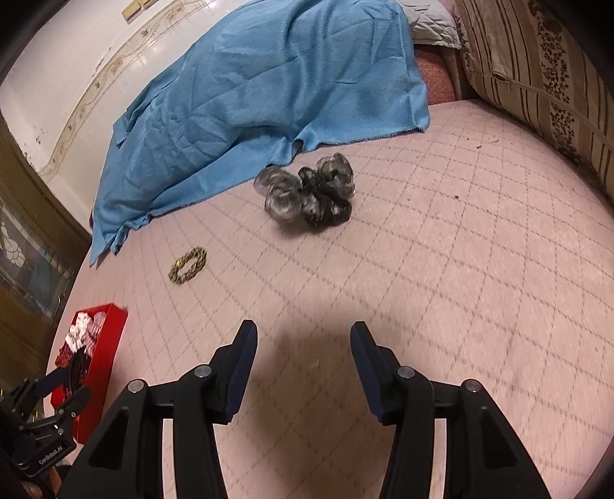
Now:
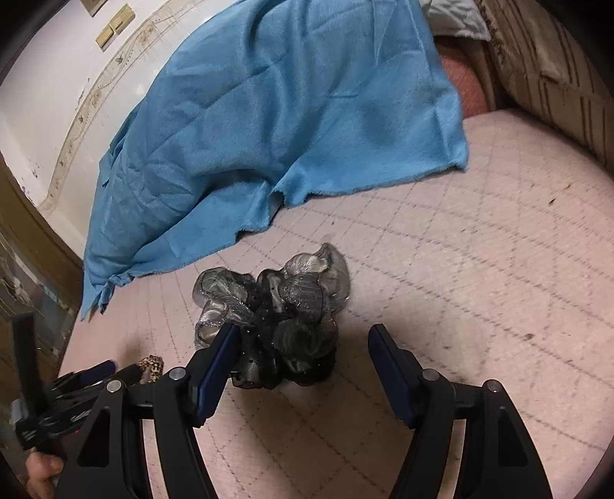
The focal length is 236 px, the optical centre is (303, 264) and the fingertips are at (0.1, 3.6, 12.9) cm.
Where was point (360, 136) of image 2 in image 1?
[356, 109]
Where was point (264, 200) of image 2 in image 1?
[285, 147]
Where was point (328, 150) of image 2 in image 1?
[333, 117]
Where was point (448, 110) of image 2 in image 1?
[417, 95]
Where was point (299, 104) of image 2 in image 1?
[316, 84]
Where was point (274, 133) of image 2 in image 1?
[296, 102]
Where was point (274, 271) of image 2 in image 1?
[308, 169]
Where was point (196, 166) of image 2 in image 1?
[236, 119]
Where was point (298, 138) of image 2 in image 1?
[311, 108]
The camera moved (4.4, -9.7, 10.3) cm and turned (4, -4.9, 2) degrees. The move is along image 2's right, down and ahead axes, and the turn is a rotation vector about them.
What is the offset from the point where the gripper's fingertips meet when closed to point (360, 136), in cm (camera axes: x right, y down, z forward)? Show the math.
In image 1: (356, 109)
Lens distortion: too large to triangulate
Depth ≈ 23.8 cm
Right of the camera ≈ 6.7 cm
Down from the camera ≈ -14.9 cm
From the fingertips = (right, down, depth) - fingertips = (6.7, -14.9, 23.8) - (0.1, 3.6, 12.9) = (6.6, -18.5, 10.9) cm
Would the fingertips close on that exact spot? no
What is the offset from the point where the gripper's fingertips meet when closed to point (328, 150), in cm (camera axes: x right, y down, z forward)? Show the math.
In image 1: (333, 117)
Lens distortion: too large to triangulate
Depth ≈ 26.7 cm
Right of the camera ≈ 3.1 cm
Down from the camera ≈ -14.2 cm
From the fingertips = (right, down, depth) - fingertips = (3.1, -14.2, 26.7) - (0.1, 3.6, 12.9) = (3.0, -17.8, 13.8) cm
Would the fingertips close on that exact spot? no
